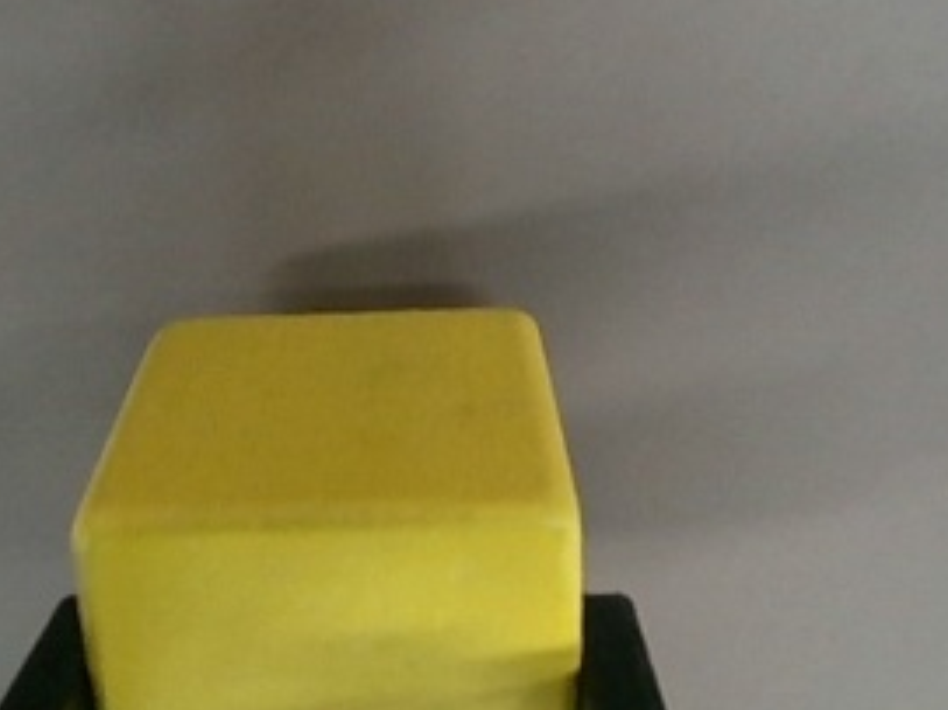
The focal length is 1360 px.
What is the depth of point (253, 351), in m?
0.163
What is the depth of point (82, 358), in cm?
19.1
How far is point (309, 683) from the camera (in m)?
0.135
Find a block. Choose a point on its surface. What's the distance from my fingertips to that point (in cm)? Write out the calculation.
Where the fingertips would meet: pixel (346, 659), depth ~ 16.4 cm
Block: pixel (330, 526), depth ~ 13.1 cm
Ahead = object depth - fingertip depth = 13.1 - 16.4 = -3.3 cm
Right of the fingertips ~ 0.1 cm
Down from the fingertips ~ -2.5 cm
Total distance = sqrt(ahead**2 + right**2 + down**2) = sqrt((-3.3)**2 + 0.1**2 + (-2.5)**2) = 4.1 cm
